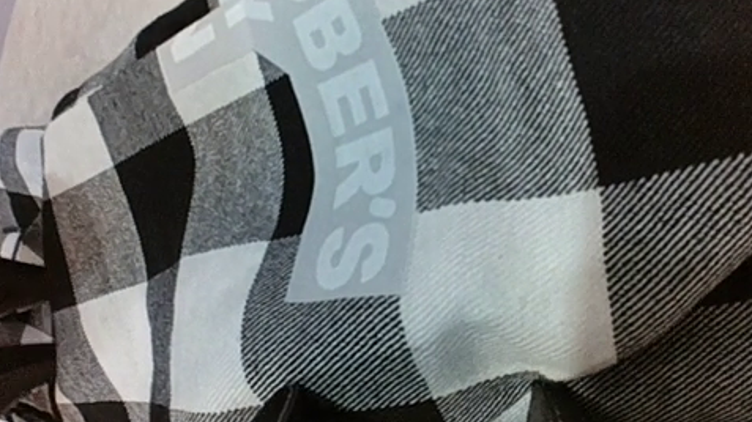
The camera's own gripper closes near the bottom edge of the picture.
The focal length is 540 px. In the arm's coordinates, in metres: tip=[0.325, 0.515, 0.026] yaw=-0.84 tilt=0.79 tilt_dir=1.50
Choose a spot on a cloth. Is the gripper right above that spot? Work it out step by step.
Cloth: pixel (558, 114)
Where the gripper would land: (419, 411)
Gap right in the image: about 0.030 m
Gap up in the image: about 0.054 m
Image right, in the arm's axes = (cos(yaw), sin(yaw)) = (cos(-0.84), sin(-0.84)) = (0.667, -0.745)
Image up, in the arm's axes = (-sin(yaw), cos(yaw)) = (0.745, 0.667)
Move = gap right * image right + gap up * image up = 0.030 * (0.667, -0.745) + 0.054 * (0.745, 0.667) = (0.060, 0.014) m
New position = tip + move = (0.325, 0.515) + (0.060, 0.014) = (0.385, 0.529) m
Length of the move = sqrt(0.060^2 + 0.014^2) = 0.062 m
Lined up (within 0.02 m)? 0.062 >= 0.02, so no
